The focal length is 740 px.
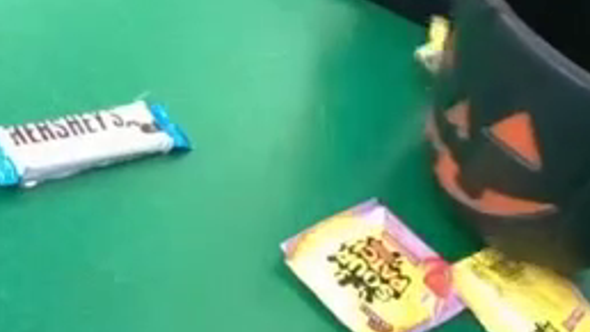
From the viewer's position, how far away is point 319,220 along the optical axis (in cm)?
39.1

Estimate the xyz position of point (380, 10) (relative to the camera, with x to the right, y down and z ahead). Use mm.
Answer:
(64, -112, 549)

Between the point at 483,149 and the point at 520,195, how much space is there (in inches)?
1.15

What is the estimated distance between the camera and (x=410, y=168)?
1.444 ft

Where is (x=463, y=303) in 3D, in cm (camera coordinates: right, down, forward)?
(8.6, 7.1, 37.3)

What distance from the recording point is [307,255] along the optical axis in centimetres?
36.5

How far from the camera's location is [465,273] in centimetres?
38.5

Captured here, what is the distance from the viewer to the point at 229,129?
41.8cm

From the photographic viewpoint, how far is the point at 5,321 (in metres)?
0.31

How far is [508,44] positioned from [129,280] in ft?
0.64

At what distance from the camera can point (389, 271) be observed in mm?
370

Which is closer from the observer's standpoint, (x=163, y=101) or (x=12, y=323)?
(x=12, y=323)

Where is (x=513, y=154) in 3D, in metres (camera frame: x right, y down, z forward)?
(0.103, -0.006, 0.343)

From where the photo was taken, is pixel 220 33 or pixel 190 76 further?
pixel 220 33

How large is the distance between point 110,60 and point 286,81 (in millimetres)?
96

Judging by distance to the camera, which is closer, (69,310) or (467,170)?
(69,310)

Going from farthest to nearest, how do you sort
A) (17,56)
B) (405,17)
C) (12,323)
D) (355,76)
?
1. (405,17)
2. (355,76)
3. (17,56)
4. (12,323)

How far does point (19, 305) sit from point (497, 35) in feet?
0.74

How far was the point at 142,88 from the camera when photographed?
42.2 centimetres

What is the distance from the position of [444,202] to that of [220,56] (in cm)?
15.5

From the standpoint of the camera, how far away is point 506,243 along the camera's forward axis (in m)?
0.38

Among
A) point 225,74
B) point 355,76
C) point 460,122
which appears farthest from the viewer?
point 355,76

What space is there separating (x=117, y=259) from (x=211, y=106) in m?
0.12
